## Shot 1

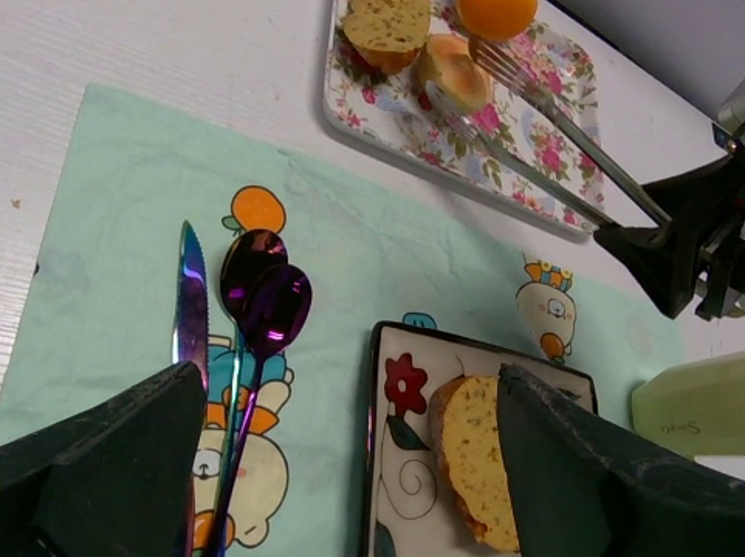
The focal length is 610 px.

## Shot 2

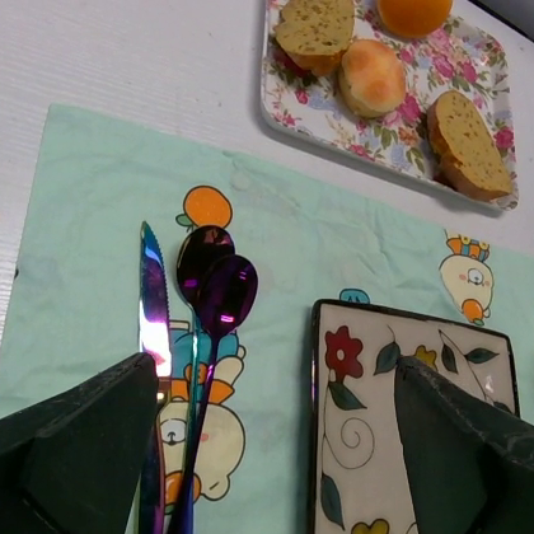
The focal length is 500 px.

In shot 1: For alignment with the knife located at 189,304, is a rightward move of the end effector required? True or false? False
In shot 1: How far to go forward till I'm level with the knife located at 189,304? 13.3 cm ahead.
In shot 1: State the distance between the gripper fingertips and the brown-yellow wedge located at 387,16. I'd put it at 37.3 cm.
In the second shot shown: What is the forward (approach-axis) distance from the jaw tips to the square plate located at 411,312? 17.0 cm forward.
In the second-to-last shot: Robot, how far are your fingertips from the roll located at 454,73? My estimate: 36.5 cm.
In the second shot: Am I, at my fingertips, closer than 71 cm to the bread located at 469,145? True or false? True
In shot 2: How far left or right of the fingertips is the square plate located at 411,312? It's 10.0 cm right.
